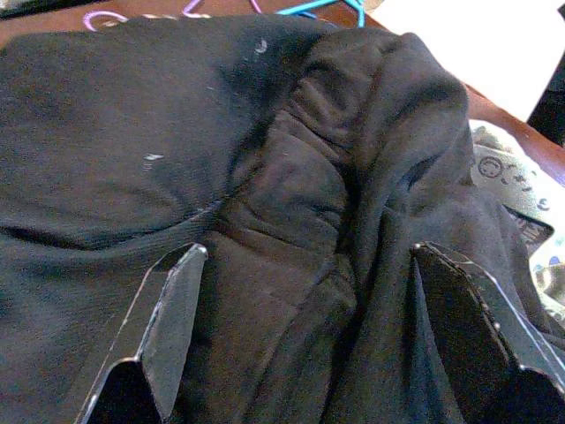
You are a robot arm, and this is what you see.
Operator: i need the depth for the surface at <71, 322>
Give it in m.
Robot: 0.093
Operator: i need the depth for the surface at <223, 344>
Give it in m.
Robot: 0.096
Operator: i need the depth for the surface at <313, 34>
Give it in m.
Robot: 0.153
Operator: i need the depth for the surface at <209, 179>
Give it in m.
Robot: 0.121
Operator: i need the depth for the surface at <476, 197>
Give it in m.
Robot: 0.133
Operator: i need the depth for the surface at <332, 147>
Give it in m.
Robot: 0.128
